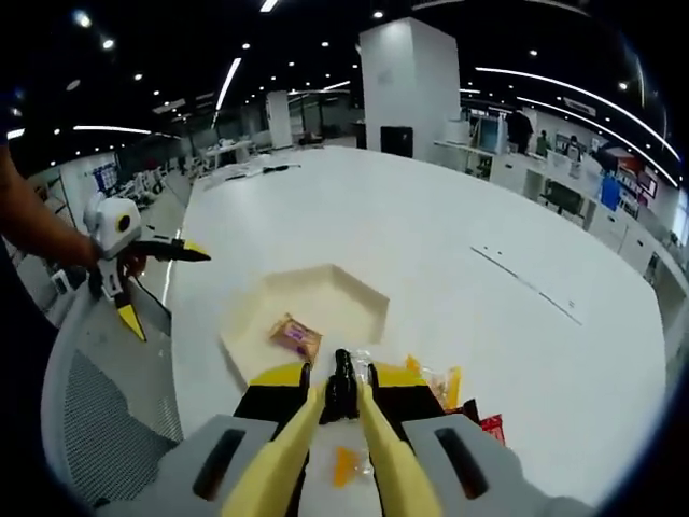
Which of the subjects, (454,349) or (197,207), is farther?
(197,207)

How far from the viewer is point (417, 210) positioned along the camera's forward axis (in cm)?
58.1

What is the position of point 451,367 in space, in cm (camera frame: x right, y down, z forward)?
(13.3, 12.4, 22.8)

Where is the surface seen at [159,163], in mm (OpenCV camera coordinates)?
(-4890, -2740, 4272)

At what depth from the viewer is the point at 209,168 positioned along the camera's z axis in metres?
4.428

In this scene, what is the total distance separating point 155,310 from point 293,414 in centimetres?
39.8

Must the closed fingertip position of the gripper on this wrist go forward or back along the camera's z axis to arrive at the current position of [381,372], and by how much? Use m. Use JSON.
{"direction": "back", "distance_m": 0.034}

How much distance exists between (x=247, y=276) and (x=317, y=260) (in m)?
0.135

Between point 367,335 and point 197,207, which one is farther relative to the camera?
point 197,207

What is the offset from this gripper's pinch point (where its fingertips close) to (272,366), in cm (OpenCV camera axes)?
(-9.2, 6.8, 11.8)

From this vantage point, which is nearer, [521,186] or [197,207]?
[197,207]

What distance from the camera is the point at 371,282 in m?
0.363

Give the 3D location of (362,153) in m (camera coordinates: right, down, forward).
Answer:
(0.145, -0.724, 1.364)

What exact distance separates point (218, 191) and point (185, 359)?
926 mm

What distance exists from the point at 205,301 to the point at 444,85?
11.272 ft

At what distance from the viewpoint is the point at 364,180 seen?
2.713ft

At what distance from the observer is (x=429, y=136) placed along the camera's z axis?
2.395 meters

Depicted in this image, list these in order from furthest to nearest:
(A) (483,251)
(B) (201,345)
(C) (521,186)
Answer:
(C) (521,186), (A) (483,251), (B) (201,345)

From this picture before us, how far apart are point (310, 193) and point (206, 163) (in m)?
5.296

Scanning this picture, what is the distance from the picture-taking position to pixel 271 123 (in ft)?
16.421

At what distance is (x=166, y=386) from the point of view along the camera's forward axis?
215 mm

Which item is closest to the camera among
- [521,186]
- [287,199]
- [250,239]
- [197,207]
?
[250,239]

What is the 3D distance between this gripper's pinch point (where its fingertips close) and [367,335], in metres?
0.153

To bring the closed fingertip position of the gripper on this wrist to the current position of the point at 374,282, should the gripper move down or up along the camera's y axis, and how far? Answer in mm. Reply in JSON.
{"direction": "up", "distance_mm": 25}

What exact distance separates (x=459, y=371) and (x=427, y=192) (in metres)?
0.638

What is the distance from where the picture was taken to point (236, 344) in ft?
0.861

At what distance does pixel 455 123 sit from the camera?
1.938m
